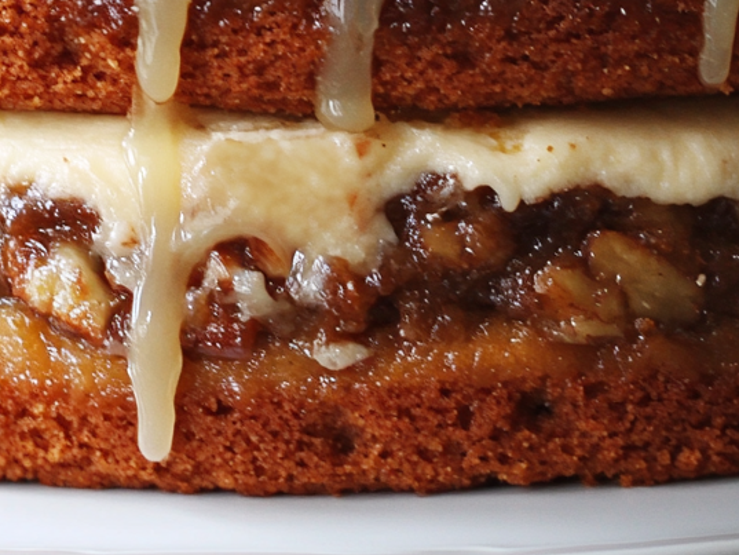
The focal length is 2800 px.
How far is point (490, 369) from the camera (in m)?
0.313
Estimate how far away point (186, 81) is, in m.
0.310
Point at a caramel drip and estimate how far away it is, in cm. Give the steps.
Pixel: (157, 271)
Edges: (157, 102), (157, 457)
Apparent span = 457 − 102 = 355 px
Real span ≈ 3.9 cm
Depth = focal length × real span / apparent span = 2800 × 3.9 / 355 = 30.8 cm
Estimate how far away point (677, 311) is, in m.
0.313
